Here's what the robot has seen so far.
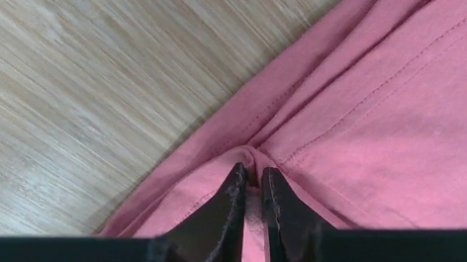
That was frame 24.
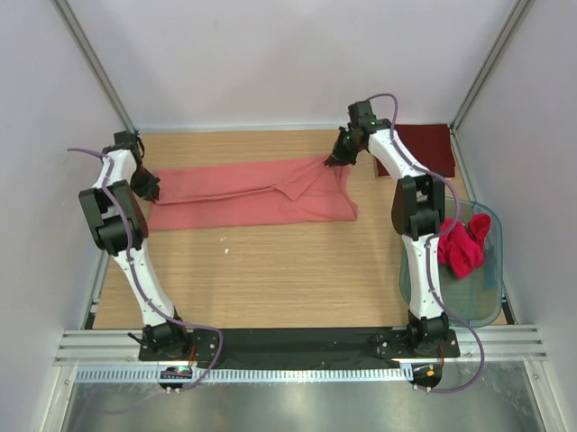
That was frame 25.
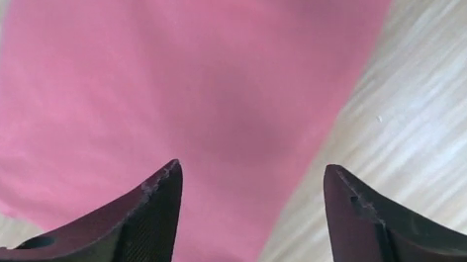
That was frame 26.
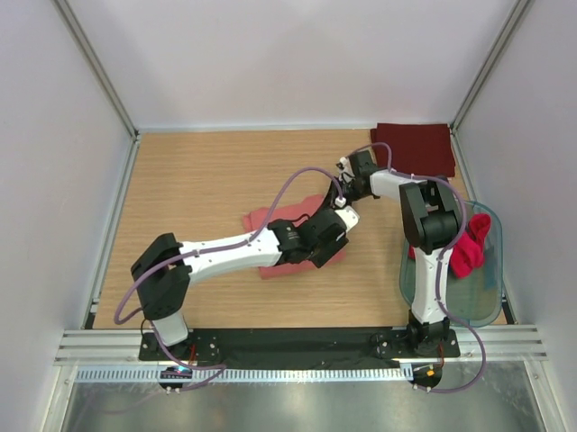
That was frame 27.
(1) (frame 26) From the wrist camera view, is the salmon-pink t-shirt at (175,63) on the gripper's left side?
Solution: Yes
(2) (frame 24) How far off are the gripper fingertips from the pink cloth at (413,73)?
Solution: ~2.8 inches
